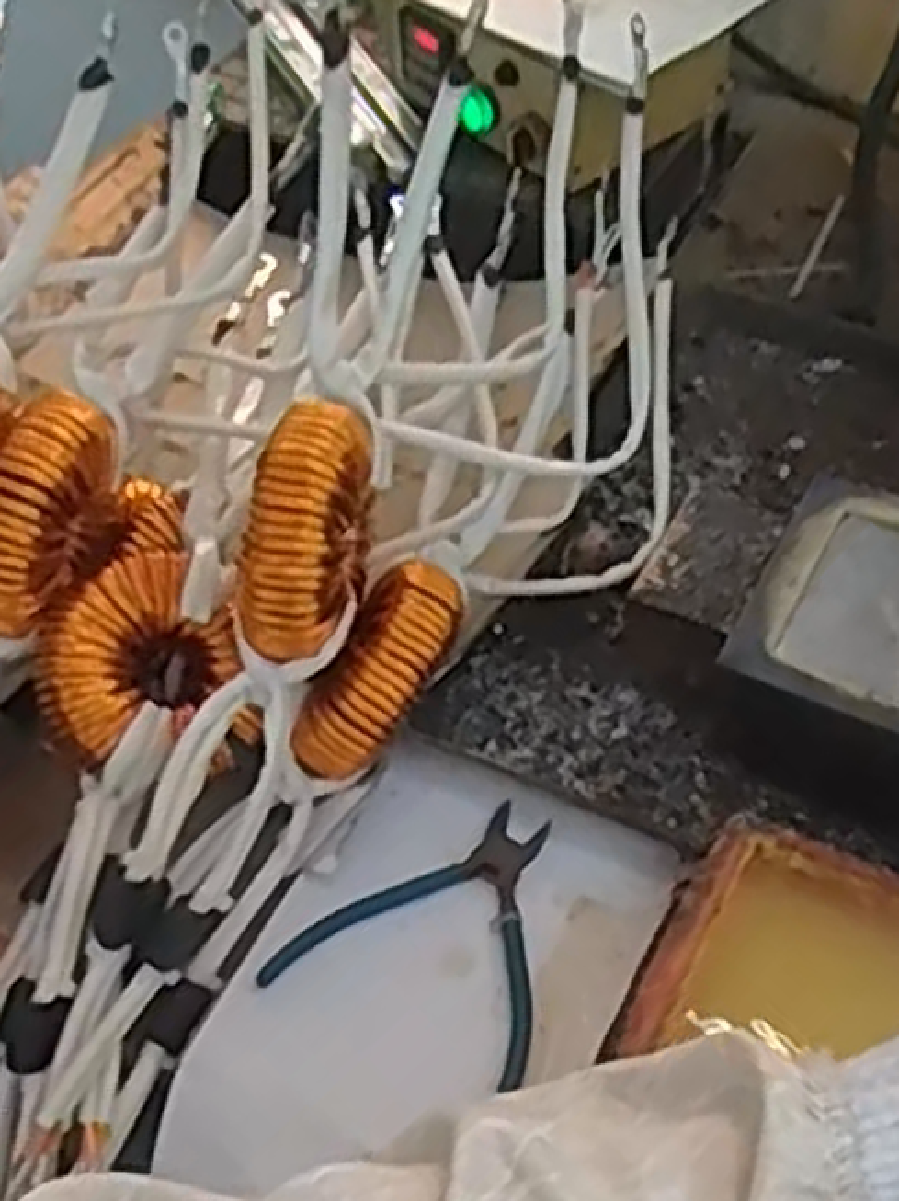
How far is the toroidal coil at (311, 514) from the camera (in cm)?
59.0
